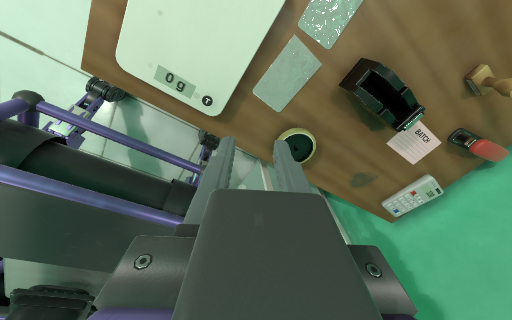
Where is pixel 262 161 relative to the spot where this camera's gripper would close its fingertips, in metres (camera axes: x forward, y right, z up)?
(0.651, 0.030, -0.018)

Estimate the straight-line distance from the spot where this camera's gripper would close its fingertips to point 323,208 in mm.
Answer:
125

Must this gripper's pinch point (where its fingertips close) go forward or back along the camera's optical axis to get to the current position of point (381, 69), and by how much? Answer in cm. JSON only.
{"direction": "forward", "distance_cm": 11.9}

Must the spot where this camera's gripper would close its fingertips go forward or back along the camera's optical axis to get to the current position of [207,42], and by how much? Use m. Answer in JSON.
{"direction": "forward", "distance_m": 0.107}

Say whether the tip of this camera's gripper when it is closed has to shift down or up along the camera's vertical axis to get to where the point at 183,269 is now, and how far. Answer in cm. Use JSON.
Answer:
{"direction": "down", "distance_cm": 4.2}

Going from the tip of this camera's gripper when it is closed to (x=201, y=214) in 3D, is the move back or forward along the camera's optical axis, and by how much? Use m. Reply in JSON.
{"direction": "back", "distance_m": 0.086}

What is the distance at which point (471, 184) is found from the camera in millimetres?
528

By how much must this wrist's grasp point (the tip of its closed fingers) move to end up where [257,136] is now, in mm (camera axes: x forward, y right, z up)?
(225, 4, 37)

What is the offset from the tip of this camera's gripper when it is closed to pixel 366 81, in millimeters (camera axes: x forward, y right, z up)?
(172, 200, 129)

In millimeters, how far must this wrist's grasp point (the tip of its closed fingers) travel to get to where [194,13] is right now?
221

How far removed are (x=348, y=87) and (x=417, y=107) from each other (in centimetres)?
13.2

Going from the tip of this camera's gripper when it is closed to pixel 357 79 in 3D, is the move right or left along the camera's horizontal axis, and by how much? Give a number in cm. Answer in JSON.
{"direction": "right", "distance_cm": 17.0}

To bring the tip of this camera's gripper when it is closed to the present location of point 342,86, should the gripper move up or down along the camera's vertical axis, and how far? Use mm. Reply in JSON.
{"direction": "up", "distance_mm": 119}

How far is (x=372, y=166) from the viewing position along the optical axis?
1.572 ft

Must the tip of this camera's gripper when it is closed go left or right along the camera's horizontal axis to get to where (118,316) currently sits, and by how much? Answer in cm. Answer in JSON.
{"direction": "left", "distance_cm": 2.9}

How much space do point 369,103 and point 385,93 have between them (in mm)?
84

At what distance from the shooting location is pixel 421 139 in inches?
17.54

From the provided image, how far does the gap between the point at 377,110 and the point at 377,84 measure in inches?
2.58

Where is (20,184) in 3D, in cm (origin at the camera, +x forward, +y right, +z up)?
(21.5, -26.7, -2.8)

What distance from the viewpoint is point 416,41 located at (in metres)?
0.322
